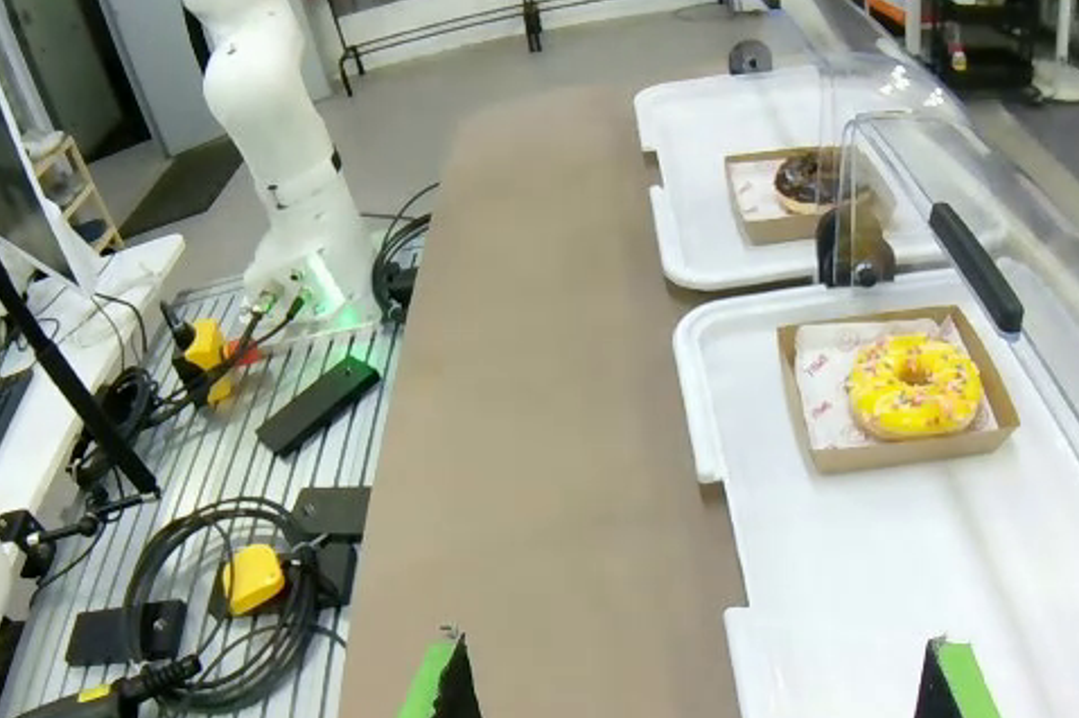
Tell me if the yellow donut @ (913,384) is wider than 0.05 m.
Yes
How far would I have to move to get from the white tray @ (998,554) to the yellow donut @ (913,384) in a straight line? Answer in metres. Just the number.
0.135
Which is farther out, the white tray @ (998,554) or the yellow donut @ (913,384)?
yellow donut
